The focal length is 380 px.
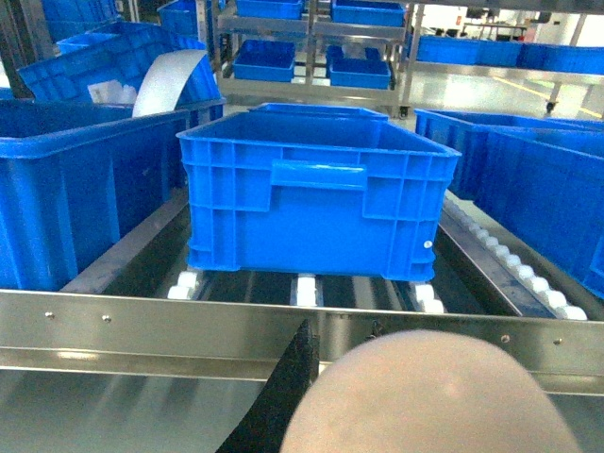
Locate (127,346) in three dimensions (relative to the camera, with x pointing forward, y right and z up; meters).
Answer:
(0.389, -0.188, -0.114)

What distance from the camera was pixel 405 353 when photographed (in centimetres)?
8.4

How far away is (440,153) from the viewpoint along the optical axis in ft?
1.339

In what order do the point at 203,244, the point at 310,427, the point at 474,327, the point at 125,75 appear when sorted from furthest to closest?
1. the point at 125,75
2. the point at 203,244
3. the point at 474,327
4. the point at 310,427

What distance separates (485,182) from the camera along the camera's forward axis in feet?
2.610

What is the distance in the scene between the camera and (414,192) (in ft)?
1.399

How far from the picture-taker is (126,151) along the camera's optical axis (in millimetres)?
500

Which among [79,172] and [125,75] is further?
[125,75]

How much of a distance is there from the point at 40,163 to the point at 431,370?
390mm

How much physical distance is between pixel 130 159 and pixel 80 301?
224 millimetres

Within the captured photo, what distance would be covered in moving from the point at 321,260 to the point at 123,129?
299mm

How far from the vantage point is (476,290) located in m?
0.485

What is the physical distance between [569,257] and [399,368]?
57.0 centimetres

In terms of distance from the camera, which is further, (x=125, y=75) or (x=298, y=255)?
(x=125, y=75)

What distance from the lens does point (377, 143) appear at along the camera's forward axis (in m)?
0.802

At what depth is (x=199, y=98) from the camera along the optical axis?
970 mm

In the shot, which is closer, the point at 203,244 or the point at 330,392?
the point at 330,392

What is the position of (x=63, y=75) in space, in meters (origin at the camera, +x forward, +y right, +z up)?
(0.766, -0.500, 0.327)

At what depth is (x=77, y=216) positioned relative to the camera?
1.335 feet

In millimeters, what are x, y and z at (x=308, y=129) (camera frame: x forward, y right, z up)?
(808, -6, 226)

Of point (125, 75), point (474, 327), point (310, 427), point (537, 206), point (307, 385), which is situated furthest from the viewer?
point (125, 75)

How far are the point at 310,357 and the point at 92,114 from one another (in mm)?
828

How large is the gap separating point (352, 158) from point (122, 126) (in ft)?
0.965
